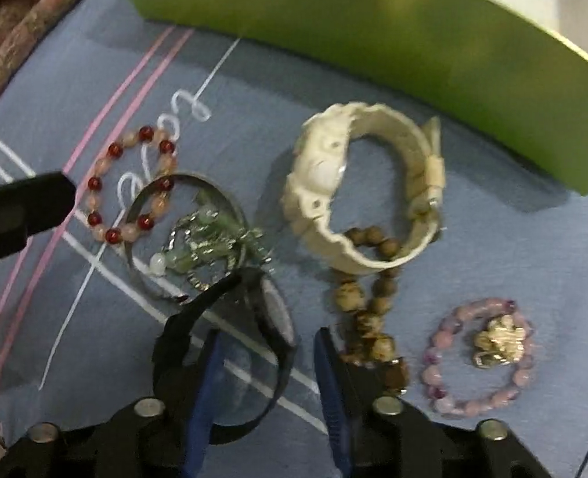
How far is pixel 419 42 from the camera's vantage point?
11.7 centimetres

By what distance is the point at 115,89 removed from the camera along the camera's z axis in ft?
0.56

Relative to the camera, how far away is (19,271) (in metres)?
0.16

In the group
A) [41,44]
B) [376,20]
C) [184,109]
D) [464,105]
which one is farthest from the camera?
[41,44]

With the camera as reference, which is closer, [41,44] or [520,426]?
[520,426]

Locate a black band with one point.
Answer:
[268, 335]

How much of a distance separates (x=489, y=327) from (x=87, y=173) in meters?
0.21

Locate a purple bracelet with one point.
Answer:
(477, 358)

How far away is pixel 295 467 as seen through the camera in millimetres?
133

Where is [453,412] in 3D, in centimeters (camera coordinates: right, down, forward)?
(7.1, 7.4, 13.2)

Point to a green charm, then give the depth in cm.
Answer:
(205, 242), 14.8 cm

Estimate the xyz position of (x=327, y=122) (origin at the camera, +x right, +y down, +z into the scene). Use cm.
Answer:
(1.2, -4.0, 11.8)

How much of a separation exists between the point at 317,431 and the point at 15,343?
16.8 cm

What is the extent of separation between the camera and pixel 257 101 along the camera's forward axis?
163 mm

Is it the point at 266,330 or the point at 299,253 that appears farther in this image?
the point at 299,253

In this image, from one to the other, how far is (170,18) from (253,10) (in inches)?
2.55

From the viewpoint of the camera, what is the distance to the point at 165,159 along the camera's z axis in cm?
15.0

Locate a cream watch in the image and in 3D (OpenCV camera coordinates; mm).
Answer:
(356, 195), at (27, -19, 152)

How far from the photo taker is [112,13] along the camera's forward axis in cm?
18.2

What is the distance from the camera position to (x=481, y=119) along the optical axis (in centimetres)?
13.9

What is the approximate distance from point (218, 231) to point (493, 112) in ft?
0.43
